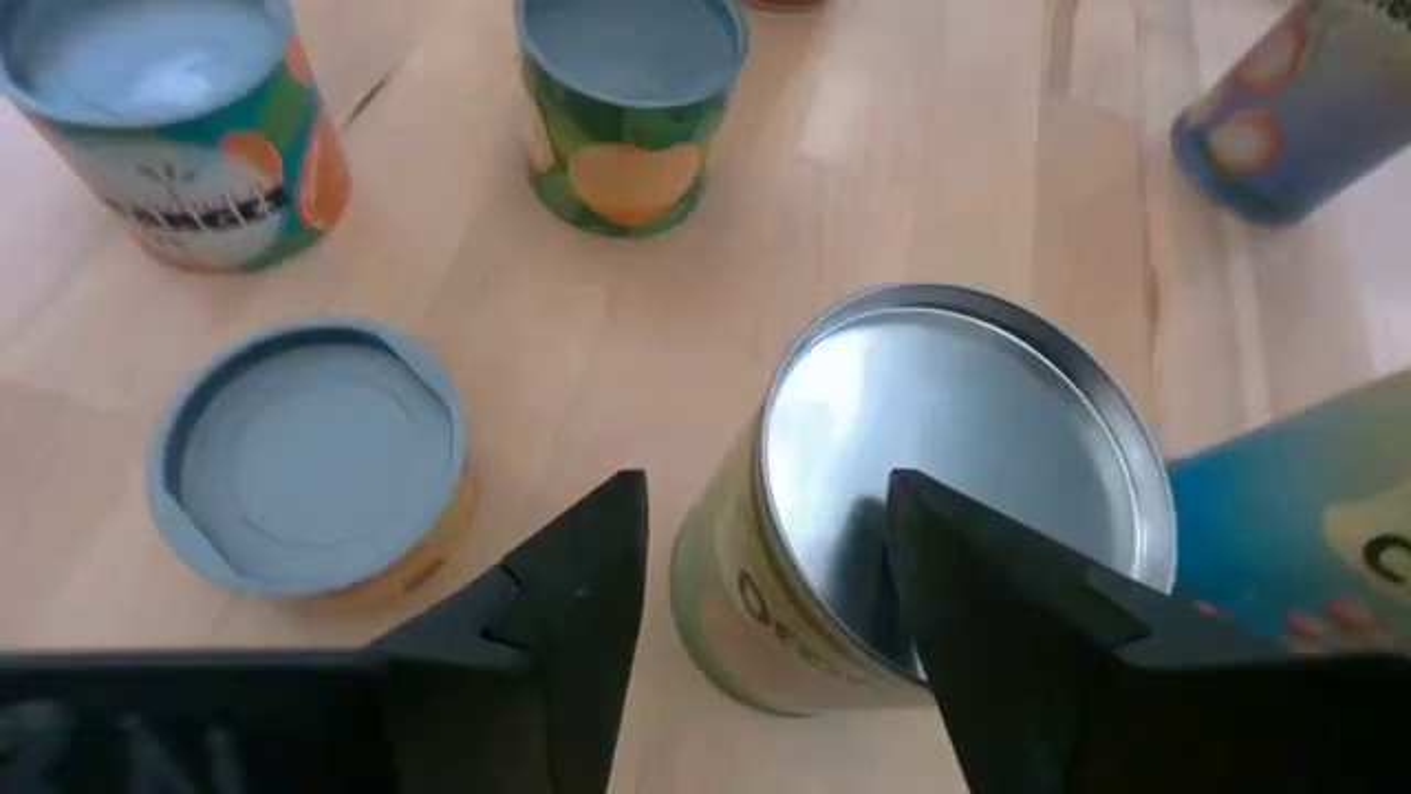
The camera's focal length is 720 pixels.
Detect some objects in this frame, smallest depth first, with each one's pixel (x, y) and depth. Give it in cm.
1. small can with gray lid: [783, 596]; 10.8 cm
2. beige metal can: [750, 625]; 12.9 cm
3. small can with gray lid: [327, 459]; 16.1 cm
4. green orange can: [206, 126]; 16.1 cm
5. green orange can: [627, 100]; 19.3 cm
6. purple can: [1321, 100]; 25.2 cm

